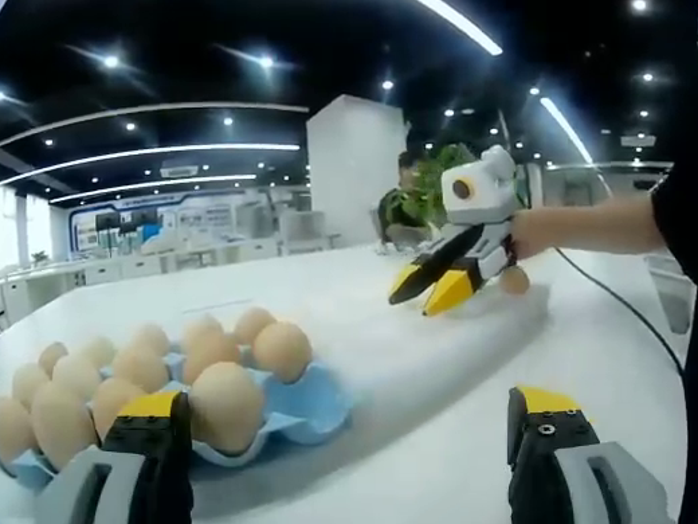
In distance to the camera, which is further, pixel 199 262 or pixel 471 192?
pixel 199 262

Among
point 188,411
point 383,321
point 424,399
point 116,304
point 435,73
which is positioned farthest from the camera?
point 435,73

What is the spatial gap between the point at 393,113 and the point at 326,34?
1.635m

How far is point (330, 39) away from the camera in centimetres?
241.2

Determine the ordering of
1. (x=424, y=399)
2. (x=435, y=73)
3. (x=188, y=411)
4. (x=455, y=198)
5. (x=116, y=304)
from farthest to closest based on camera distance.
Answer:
(x=435, y=73) → (x=116, y=304) → (x=455, y=198) → (x=424, y=399) → (x=188, y=411)

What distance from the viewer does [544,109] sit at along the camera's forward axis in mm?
3285

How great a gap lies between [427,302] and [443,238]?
11.1 cm

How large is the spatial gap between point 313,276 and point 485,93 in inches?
163.38

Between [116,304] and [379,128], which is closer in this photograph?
[116,304]

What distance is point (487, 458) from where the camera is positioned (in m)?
0.107

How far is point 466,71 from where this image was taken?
112.80 inches

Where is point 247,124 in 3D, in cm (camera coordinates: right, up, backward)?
(-166.7, 228.0, -411.0)

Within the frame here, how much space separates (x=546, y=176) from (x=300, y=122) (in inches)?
200.27

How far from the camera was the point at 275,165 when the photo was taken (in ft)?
17.829

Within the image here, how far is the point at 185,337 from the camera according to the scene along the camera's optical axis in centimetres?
17.9

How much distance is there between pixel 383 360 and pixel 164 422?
13.2 cm

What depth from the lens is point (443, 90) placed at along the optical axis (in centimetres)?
336.2

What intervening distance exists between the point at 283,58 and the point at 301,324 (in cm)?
348.4

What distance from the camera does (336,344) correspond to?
7.83 inches

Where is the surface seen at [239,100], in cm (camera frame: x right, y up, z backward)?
(-151.9, 226.6, -331.0)

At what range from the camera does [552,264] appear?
22.02 inches

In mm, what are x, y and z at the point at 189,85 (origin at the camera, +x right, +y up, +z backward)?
(-2007, 2249, -2686)

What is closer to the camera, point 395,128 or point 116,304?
point 116,304
